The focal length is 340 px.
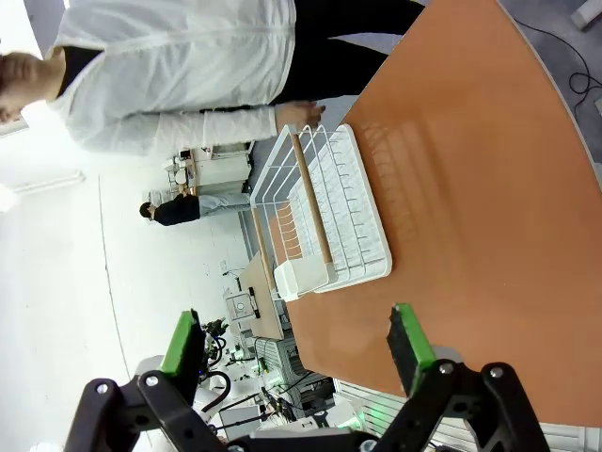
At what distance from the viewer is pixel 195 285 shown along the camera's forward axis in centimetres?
499.9

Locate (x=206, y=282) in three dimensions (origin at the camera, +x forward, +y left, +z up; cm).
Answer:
(507.0, 146.3, -77.2)

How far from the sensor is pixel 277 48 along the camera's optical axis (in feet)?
2.451

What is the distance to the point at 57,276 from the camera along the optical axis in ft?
14.133

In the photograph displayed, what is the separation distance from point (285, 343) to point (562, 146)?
6.802 feet

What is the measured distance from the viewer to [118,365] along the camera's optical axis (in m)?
4.330

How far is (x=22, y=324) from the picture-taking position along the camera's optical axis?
3899 millimetres

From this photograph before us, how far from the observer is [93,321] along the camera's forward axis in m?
4.356

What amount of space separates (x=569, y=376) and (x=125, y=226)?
5.519m

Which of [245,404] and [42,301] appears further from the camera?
[42,301]

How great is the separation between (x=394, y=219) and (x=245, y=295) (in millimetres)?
2363

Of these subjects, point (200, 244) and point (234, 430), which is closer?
point (234, 430)

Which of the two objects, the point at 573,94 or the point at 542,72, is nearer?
the point at 542,72

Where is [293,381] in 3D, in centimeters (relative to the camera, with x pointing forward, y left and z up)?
(209.4, 5.5, -98.0)

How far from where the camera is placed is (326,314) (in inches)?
37.95

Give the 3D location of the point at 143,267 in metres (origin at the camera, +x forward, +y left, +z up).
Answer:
(4.807, 2.417, -0.536)

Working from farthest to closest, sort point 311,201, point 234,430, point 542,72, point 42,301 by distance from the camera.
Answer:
point 42,301 > point 234,430 > point 311,201 > point 542,72

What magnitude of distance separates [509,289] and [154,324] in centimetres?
511.5

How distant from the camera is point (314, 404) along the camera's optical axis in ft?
7.485

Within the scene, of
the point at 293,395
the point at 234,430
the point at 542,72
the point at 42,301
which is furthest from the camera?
the point at 42,301

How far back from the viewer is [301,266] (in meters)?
0.706

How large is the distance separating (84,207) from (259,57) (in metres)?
5.197

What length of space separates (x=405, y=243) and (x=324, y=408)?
7.177 feet
